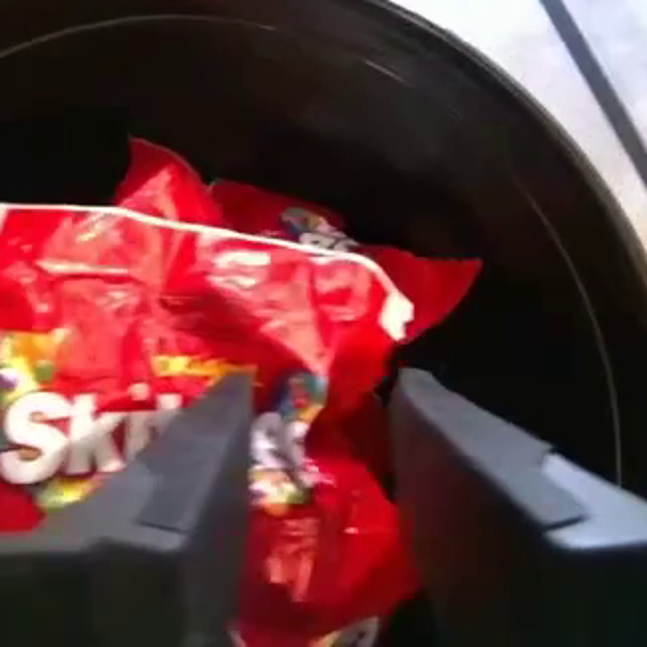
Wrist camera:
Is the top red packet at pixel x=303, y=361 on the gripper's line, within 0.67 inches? Yes
